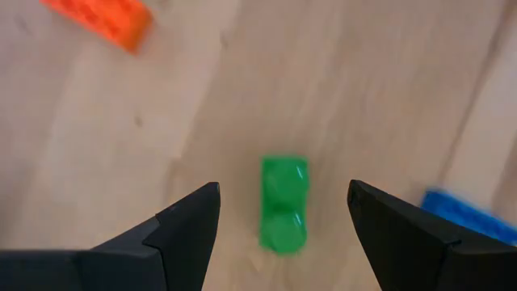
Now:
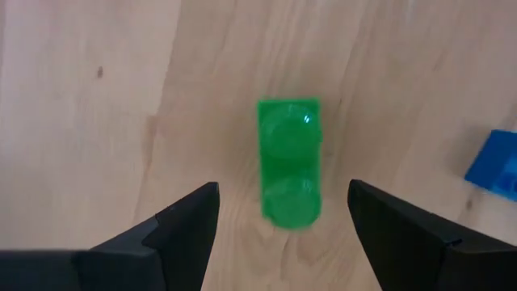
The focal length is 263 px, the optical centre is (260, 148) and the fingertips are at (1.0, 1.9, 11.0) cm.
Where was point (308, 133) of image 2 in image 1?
[301, 183]
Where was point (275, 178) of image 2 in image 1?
[273, 215]
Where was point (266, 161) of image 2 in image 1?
[267, 202]
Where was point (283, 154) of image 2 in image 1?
[281, 198]
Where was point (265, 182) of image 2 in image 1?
[264, 218]
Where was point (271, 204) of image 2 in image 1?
[269, 235]
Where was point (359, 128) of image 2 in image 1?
[334, 183]
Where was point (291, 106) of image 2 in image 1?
[288, 163]
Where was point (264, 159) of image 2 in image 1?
[265, 201]
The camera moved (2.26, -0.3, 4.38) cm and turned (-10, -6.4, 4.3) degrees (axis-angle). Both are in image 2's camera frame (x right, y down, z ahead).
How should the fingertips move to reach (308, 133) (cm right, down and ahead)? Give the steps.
Same point in image 1: (301, 183)
Lens distortion: small
Corrected for the turn = (301, 183) rotated by (10, 6.4, -4.3) degrees = (332, 133)
Parallax in x = 332 - 308 = 24 px
Pixels from centre = 332 - 260 = 72 px
Depth = (focal length × move right - pixels from centre × move ahead) / parallax = (263 × 2.26 - 72 × 4.38) / 24 = (594.38 - 315.36) / 24 = 279.02 / 24 = 11.6 cm
Right of the camera = (x - centre x) × depth / focal length = (308 - 260) × 11.6 / 263 = 2.1 cm
Down from the camera = (y - centre y) × depth / focal length = (133 - 148) × 11.6 / 263 = -0.7 cm
From the fingertips = (right, down, depth) - fingertips = (2.1, -0.7, 11.6) - (1.0, 1.9, 11.0) = (1.1, -2.6, 0.6) cm
Between the fingers? no
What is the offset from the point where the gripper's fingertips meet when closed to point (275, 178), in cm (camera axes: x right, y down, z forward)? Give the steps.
Same point in image 1: (273, 215)
Lens distortion: small
Corrected for the turn = (273, 215) rotated by (10, 6.4, -4.3) degrees = (305, 166)
Parallax in x = 305 - 275 = 30 px
Pixels from centre = 305 - 260 = 45 px
Depth = (focal length × move right - pixels from centre × move ahead) / parallax = (263 × 2.26 - 45 × 4.38) / 30 = (594.38 - 197.1) / 30 = 397.28 / 30 = 13.2 cm
Right of the camera = (x - centre x) × depth / focal length = (275 - 260) × 13.2 / 263 = 0.8 cm
Down from the camera = (y - centre y) × depth / focal length = (178 - 148) × 13.2 / 263 = 1.5 cm
From the fingertips = (right, down, depth) - fingertips = (0.8, 1.5, 13.2) - (1.0, 1.9, 11.0) = (-0.2, -0.4, 2.2) cm
Between the fingers? no
